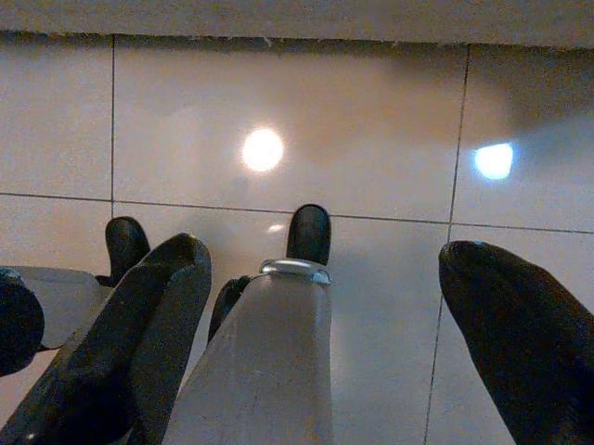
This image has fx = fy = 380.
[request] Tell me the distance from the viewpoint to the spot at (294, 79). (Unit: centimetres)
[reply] 58.5
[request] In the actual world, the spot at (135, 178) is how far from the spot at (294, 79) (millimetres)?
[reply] 303
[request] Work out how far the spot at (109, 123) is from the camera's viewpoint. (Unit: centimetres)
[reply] 61.6
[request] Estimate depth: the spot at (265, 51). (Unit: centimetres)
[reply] 58.3
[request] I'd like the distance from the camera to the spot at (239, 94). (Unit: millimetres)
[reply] 596
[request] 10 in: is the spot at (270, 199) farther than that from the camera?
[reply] Yes
